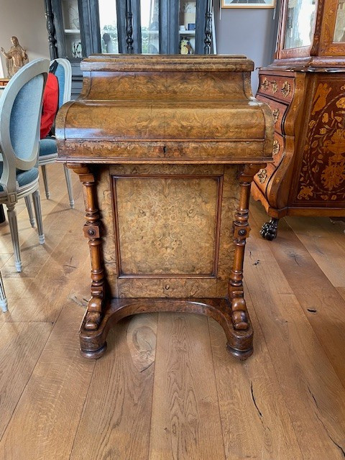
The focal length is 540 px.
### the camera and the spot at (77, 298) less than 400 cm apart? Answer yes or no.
yes

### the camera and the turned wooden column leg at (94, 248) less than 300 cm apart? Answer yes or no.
yes

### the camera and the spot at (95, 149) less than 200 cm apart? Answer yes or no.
yes

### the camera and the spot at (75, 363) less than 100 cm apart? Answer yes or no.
no

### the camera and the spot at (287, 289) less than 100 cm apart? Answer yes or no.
no

